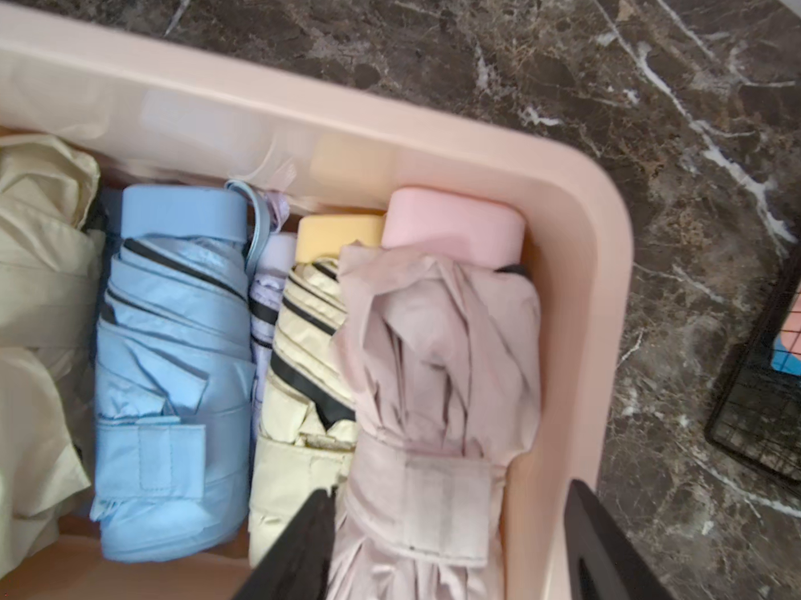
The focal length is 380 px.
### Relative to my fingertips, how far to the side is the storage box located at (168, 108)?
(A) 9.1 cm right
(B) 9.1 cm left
(B) 9.1 cm left

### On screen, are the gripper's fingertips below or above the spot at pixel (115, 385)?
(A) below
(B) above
(A) below

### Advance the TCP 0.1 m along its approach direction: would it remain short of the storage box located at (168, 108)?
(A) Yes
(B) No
(B) No

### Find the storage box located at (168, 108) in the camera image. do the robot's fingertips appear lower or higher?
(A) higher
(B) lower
(B) lower

